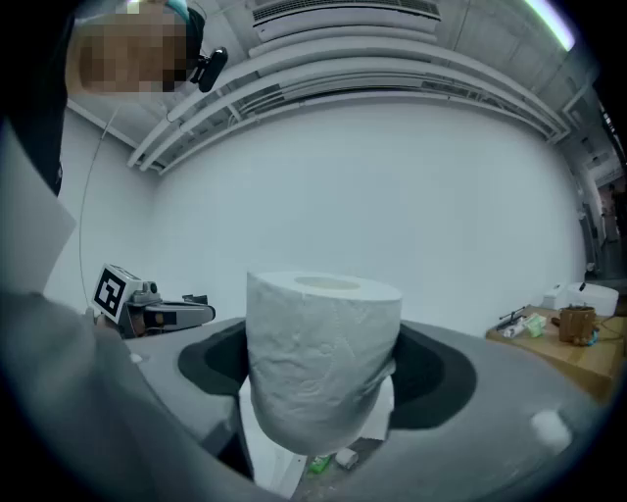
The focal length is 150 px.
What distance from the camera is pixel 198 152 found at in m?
1.205

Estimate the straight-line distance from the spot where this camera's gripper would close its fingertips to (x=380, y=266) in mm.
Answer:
746

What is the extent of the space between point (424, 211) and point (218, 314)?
149.3 centimetres

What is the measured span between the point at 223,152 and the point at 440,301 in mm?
2012

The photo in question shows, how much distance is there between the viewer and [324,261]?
2.673 feet

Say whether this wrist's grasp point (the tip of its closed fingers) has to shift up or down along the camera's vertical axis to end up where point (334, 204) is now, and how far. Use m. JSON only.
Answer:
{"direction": "up", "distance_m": 0.316}

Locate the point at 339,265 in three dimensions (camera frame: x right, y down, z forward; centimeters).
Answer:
(13.6, 9.0, 79.8)

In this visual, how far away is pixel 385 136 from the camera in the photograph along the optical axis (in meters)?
0.867

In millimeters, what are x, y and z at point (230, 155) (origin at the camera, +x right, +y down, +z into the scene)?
(-743, -828, 1081)

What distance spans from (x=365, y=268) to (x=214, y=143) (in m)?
1.824

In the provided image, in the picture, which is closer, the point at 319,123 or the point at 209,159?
the point at 319,123

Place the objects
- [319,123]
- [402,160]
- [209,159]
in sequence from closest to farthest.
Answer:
[402,160] < [319,123] < [209,159]

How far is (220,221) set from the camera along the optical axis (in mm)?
981

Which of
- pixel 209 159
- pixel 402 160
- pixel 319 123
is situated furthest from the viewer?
pixel 209 159

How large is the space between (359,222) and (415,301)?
0.546m

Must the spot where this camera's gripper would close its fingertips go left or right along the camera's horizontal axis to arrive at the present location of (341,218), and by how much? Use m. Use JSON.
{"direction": "right", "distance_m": 0.161}

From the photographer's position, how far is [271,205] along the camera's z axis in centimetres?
92.0

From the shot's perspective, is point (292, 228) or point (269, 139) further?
point (269, 139)

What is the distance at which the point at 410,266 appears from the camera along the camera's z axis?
2.382ft

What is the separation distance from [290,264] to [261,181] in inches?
24.69

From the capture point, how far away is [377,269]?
0.758m

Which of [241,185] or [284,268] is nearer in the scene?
[284,268]

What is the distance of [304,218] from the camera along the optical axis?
0.869 meters

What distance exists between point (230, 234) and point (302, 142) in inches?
33.53

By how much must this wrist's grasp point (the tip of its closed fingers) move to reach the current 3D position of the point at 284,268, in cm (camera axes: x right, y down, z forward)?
(-16.8, 5.9, 74.0)

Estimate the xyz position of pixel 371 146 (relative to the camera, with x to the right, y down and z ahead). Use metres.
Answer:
(0.396, -0.710, 0.872)

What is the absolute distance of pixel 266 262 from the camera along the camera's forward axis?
869 millimetres
